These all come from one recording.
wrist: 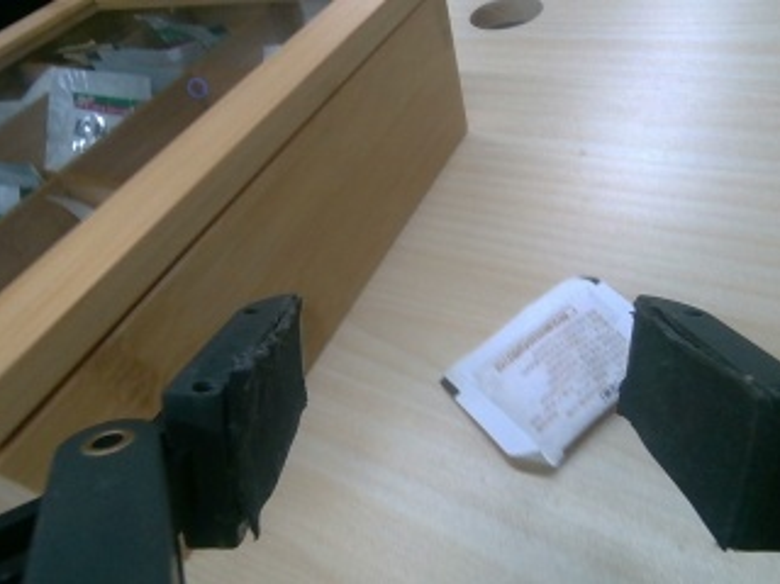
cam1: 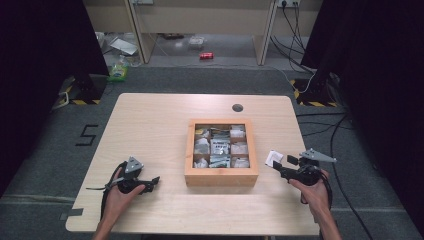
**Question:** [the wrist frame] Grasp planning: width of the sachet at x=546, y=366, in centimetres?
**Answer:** 4.5

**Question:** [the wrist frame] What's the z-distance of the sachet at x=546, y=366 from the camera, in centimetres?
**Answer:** 17.5

